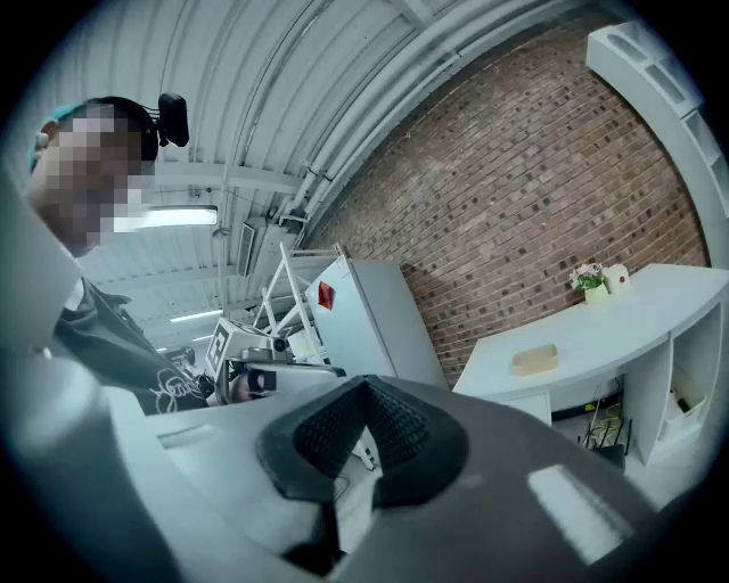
Camera-wise, pixel <288, 317> or pixel <463, 180>, which is closer?

Of pixel <288, 317> and pixel <463, 180>, the one in front from the camera's view is pixel <463, 180>.

What's the range from the camera to pixel <320, 198>? Round it.

The picture puts pixel <320, 198> at a depth of 1.7 m.

Is pixel <251, 253> nearer to the point the photo was taken from than pixel <327, 181>?

No.

Where along the depth axis is pixel <277, 256>, counting from the camera? Round it.

The estimated depth of pixel <277, 256> from the camera is 2.4 m.

Tell me how far into the scene pixel <443, 256> sits, measured from the camera. Round it.

Pixel <443, 256> sits 1.1 m from the camera.

How far is pixel <327, 181> away from pixel <463, 180>? Round it.

The vector from pixel <327, 181> to pixel <463, 180> has a length of 1.2 m.

